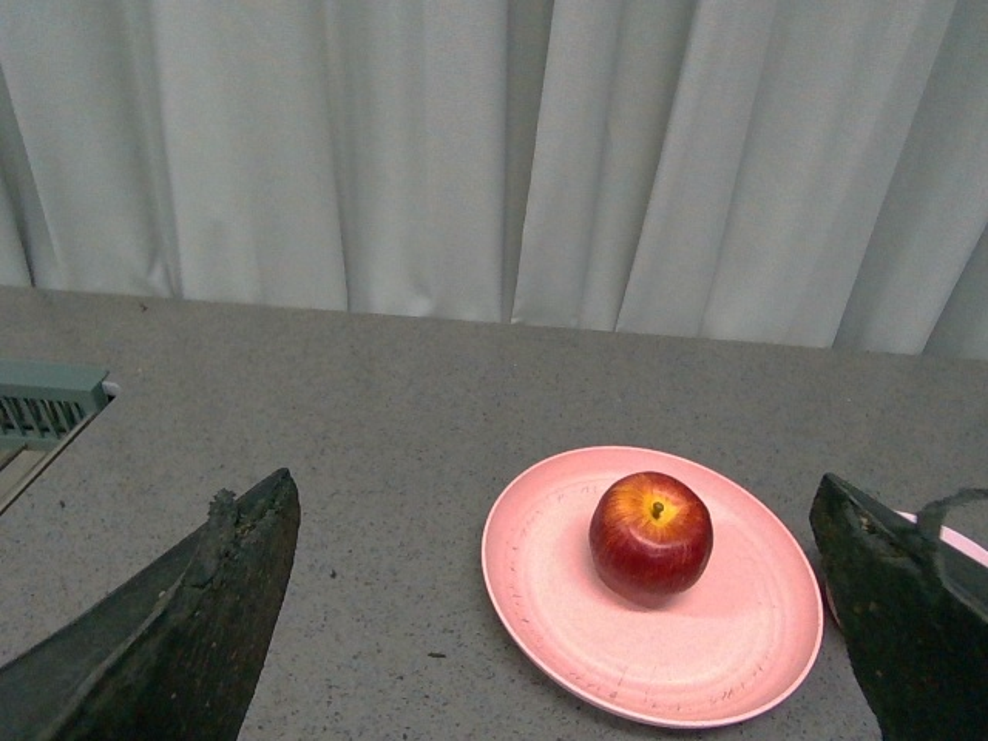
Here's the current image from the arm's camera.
Using the apple as the origin, is the plate @ (712,659) up or down along the image's vertical axis? -> down
Which way should the gripper move sideways to line up with the apple, left or right? -> right
would sliding the gripper to the right take it further from the plate @ (712,659)? True or false? -> False.
